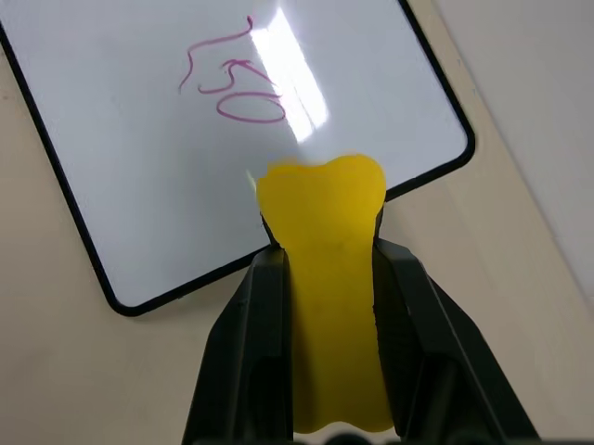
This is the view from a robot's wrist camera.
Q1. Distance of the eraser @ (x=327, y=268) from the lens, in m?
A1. 0.088 m.

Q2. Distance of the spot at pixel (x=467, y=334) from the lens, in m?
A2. 0.064 m.

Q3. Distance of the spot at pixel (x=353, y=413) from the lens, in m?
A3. 0.082 m.

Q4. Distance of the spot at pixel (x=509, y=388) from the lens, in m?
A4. 0.058 m.

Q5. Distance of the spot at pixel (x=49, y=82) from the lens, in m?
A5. 0.185 m.

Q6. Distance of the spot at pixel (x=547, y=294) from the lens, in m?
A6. 0.212 m.

